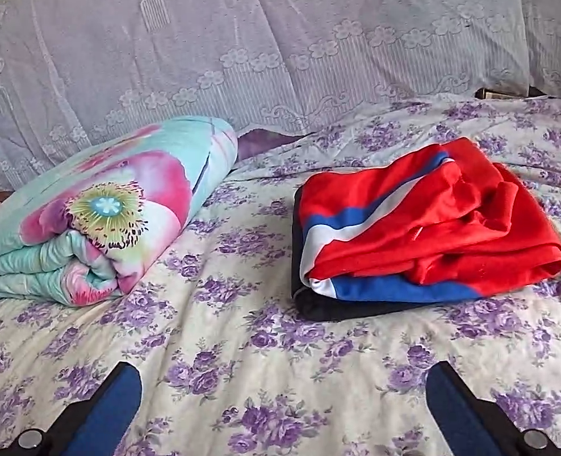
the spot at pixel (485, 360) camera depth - 19.8 cm
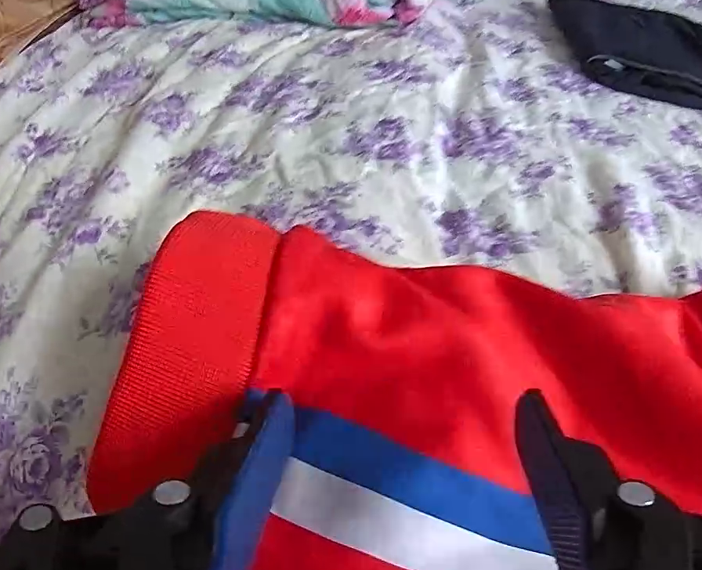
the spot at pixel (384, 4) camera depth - 41.1 cm
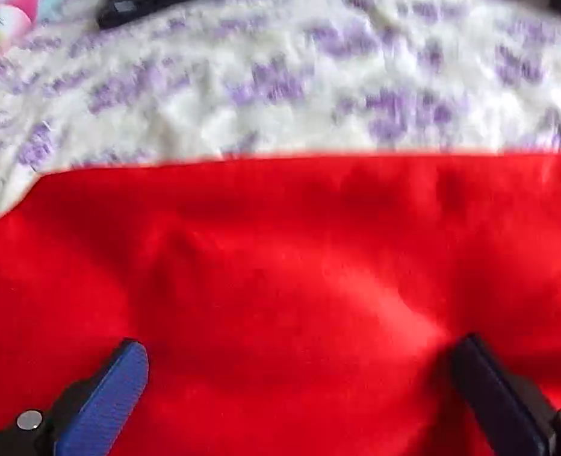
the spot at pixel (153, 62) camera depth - 24.1 cm
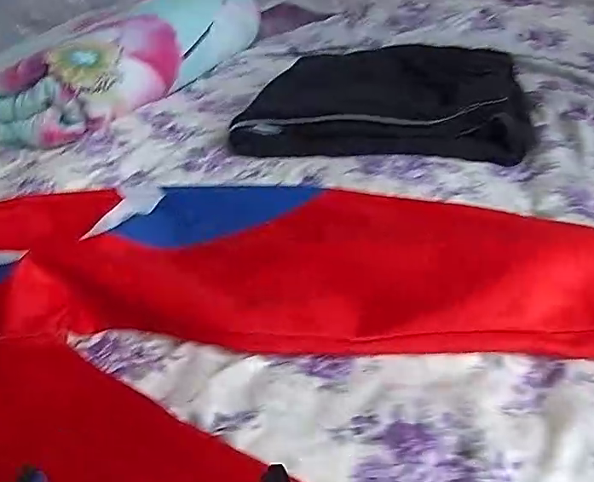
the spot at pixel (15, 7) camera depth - 91.4 cm
